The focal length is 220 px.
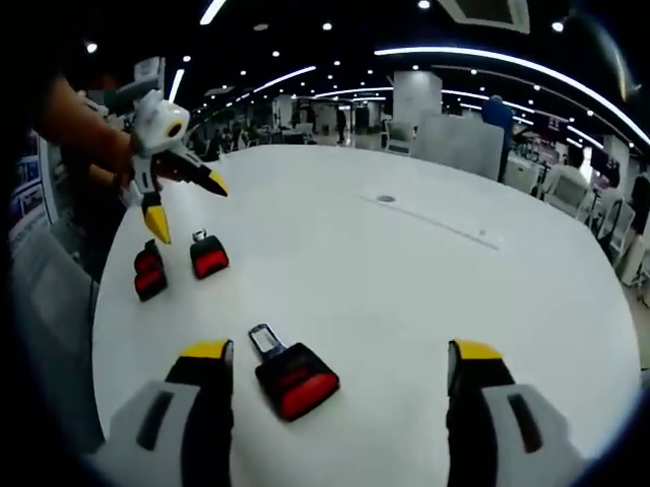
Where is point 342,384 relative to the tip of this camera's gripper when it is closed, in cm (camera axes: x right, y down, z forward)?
(0.4, 4.4, 2.0)

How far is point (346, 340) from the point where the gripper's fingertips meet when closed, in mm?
59

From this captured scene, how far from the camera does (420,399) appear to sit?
0.417 feet

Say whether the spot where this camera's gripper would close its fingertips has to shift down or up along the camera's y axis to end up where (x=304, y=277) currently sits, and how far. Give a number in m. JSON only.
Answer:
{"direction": "up", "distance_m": 0.029}

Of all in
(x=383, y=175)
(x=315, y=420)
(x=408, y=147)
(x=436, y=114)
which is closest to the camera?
(x=315, y=420)

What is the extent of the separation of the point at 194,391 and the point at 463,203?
572 mm

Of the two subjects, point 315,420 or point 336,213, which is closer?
point 315,420

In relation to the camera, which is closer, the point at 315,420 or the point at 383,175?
the point at 315,420

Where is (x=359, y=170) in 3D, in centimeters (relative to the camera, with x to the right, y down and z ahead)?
(8.7, -26.0, 67.3)

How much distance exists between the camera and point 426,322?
0.626 ft

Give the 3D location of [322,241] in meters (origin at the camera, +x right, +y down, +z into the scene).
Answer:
(-0.015, -0.012, 0.316)

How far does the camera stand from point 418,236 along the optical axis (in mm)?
323

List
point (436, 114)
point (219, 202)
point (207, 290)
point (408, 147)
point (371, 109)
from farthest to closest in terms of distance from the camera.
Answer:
point (371, 109) > point (408, 147) > point (436, 114) > point (219, 202) > point (207, 290)

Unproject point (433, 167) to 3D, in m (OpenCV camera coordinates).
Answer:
(0.414, -0.338, 0.772)

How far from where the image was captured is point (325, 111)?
17.446 ft

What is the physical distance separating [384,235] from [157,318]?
0.341m

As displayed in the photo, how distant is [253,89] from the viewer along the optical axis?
185.56 inches

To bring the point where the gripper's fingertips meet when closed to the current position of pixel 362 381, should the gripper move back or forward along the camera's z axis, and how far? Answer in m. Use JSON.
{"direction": "forward", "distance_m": 0.020}

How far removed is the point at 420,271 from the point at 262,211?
32.0 cm

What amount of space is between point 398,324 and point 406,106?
5376 mm

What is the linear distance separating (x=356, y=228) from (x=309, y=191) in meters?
0.215

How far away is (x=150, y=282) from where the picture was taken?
0.691 feet

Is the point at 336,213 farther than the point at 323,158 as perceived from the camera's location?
No

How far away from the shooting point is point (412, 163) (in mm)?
821

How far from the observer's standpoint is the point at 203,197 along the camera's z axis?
1.775ft

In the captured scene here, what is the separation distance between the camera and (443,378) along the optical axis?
0.454 feet

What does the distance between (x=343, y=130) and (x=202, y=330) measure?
20.257ft
